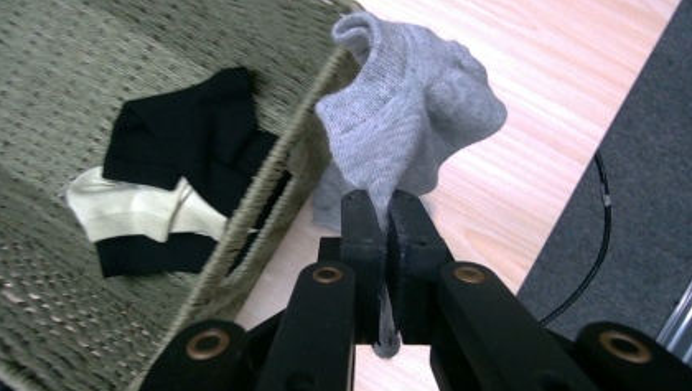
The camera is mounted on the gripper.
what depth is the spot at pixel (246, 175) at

around 0.272 m

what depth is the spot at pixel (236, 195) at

around 0.260 m

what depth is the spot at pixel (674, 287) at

around 0.875 m

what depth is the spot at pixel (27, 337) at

around 0.211 m

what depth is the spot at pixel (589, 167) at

around 0.897 m

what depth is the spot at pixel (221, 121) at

around 0.282 m

